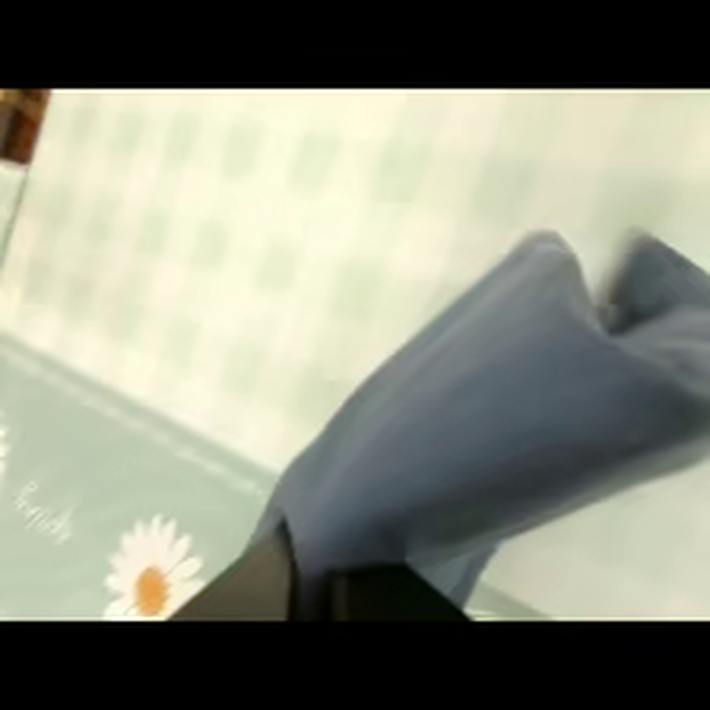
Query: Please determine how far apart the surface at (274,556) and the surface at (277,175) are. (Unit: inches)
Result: 17.2 in
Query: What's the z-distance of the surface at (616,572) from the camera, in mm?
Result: 391 mm
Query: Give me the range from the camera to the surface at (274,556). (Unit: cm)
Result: 16.3 cm
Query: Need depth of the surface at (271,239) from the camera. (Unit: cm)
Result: 55.6 cm
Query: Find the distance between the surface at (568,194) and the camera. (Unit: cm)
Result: 41.2 cm
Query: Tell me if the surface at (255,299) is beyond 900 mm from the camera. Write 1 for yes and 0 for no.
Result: 0
